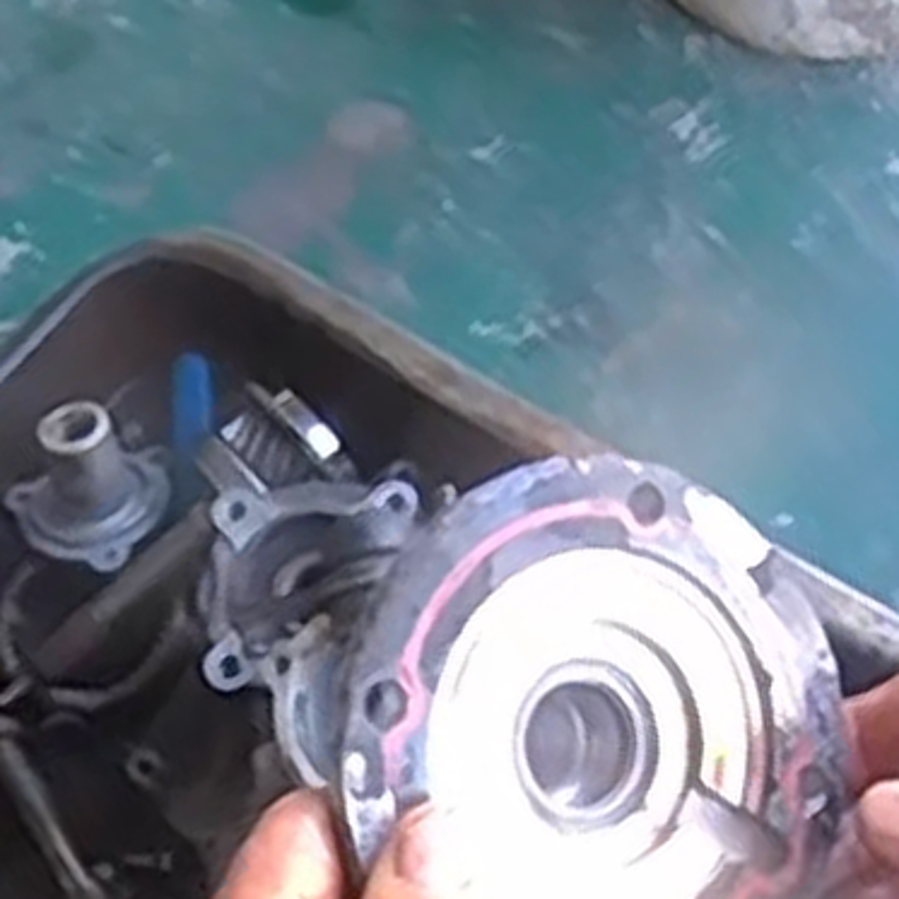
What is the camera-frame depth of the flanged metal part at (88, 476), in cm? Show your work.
Edges: (37, 424), (159, 527)
Real span parallel to the image plane ≈ 8.1 cm
Apparent span = √((159 - 37)² + (527 - 424)²) = 160 px
Focal length ≈ 1750 px
Distance = focal length × real span / apparent span = 1750 × 8.1 / 160 = 88.6 cm
